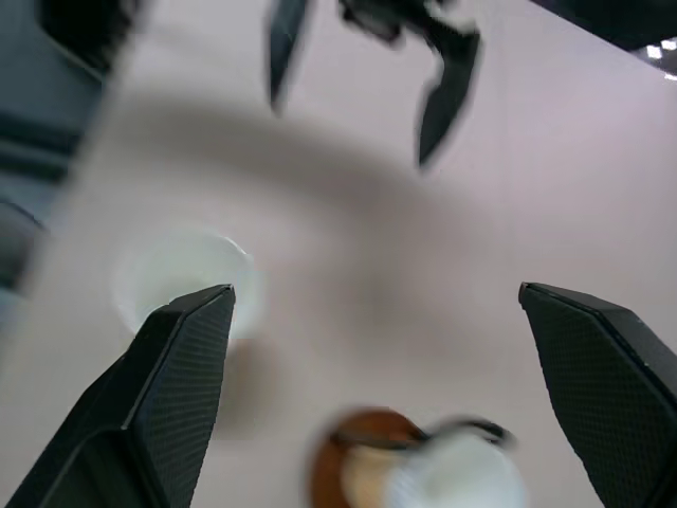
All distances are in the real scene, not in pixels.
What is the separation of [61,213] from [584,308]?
0.33 meters

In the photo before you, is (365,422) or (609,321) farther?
(365,422)

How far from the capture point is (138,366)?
0.213ft

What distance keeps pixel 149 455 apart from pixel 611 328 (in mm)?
77

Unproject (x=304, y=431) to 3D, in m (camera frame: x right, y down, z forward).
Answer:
(-0.022, 0.131, 0.309)

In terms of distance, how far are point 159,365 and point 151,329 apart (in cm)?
1.0

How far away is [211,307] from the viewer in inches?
3.45

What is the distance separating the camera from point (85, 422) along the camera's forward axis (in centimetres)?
5.8

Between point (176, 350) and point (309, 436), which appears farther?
point (309, 436)

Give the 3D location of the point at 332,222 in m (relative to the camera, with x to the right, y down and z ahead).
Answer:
(-0.001, -0.029, 0.379)

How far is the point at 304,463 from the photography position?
0.30 m

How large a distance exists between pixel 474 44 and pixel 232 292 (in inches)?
8.35

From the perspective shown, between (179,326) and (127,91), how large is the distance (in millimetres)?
353

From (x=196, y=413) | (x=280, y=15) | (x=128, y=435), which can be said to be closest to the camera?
(x=128, y=435)

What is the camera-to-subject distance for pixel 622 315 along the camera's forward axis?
0.07m

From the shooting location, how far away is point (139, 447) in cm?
5.8

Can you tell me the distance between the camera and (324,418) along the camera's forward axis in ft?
1.04

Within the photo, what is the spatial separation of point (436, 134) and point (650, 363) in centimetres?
19.2

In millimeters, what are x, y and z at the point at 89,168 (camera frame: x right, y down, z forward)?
(-189, -67, 321)

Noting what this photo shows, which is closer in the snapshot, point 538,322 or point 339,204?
point 538,322

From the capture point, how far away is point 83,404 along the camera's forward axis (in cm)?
6.1

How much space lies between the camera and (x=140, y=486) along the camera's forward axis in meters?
0.06

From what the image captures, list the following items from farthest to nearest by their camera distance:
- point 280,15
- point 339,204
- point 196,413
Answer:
point 339,204 > point 280,15 > point 196,413
